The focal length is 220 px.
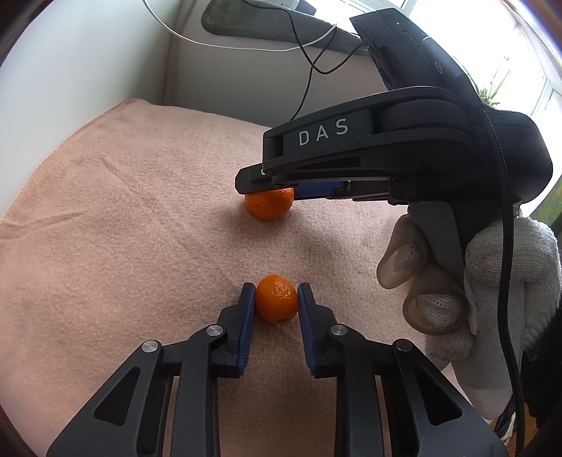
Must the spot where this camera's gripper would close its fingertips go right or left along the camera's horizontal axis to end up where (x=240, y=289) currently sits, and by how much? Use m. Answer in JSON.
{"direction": "left", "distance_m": 0.021}

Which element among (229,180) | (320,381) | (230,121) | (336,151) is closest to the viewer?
(336,151)

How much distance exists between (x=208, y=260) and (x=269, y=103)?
0.343 m

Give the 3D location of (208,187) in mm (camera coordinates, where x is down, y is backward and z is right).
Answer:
(-36, -163, -54)

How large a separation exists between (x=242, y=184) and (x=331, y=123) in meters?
0.090

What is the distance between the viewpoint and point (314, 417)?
0.085 metres

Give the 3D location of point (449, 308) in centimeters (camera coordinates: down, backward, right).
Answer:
(3.2, -6.5, 7.3)

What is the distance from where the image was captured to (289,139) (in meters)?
0.079

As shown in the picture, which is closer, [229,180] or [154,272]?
[154,272]

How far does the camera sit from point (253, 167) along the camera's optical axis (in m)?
0.132

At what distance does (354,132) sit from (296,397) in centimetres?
12.4

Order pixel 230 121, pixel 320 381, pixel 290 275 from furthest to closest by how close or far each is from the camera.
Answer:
pixel 230 121 > pixel 290 275 > pixel 320 381

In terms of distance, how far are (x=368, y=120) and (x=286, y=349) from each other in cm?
11.4

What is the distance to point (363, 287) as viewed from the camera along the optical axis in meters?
0.154

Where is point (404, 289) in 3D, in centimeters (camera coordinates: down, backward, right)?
(5.0, -16.7, 11.5)

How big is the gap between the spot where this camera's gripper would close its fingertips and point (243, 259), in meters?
0.028

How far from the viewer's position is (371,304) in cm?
14.6

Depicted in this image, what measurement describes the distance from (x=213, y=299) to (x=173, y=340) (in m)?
0.033

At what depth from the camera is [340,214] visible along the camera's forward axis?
197 millimetres

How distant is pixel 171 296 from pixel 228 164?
0.422 ft

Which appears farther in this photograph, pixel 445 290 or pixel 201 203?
pixel 201 203

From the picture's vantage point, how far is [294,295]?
113mm

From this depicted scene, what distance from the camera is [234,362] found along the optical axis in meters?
0.066

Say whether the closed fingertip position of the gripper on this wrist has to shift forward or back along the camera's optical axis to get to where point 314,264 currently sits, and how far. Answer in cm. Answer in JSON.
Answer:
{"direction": "forward", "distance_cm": 2.2}

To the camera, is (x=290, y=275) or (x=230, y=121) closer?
(x=290, y=275)

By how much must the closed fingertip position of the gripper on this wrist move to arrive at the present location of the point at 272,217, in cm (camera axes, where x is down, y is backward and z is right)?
(-4.7, -2.7, -0.3)

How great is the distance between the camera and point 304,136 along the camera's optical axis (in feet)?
0.243
